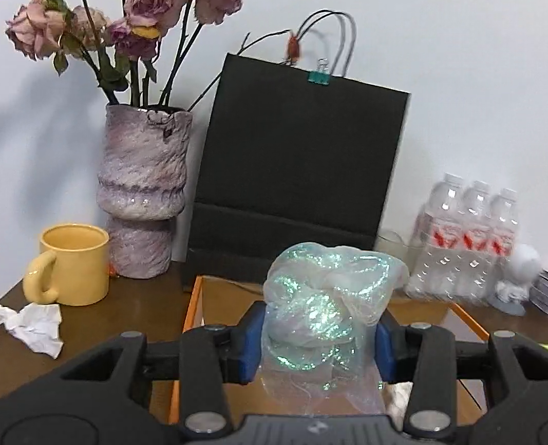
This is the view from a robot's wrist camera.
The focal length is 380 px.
Question: Please report the distance between the lens and the yellow mug at <69, 272>. No need to be exact.
Answer: I'd estimate 41 centimetres.

Question: closer one? point <389, 18> / the crumpled iridescent plastic bag at <326, 308>
Answer: That's the crumpled iridescent plastic bag at <326, 308>.

Question: Estimate the true distance between point <202, 338> and the crumpled iridescent plastic bag at <326, 308>. No need to be exact.
Answer: Straight line: 5 centimetres.

Question: Say how much deeper point <236, 56> sits than the orange cardboard box at <192, 308>. No need to be exact.
Answer: Roughly 11 centimetres.

Question: If I'm looking through this camera, how far away is point <324, 202>? No need to be exact.
Answer: Looks like 51 centimetres.

Question: Estimate the camera's range to point <291, 363>. No need to be exact.
Answer: That's 13 centimetres.

Question: I'd like to know the distance between the orange cardboard box at <192, 308> and the yellow mug at <69, 272>. No need to be exact.
Answer: Close to 18 centimetres.

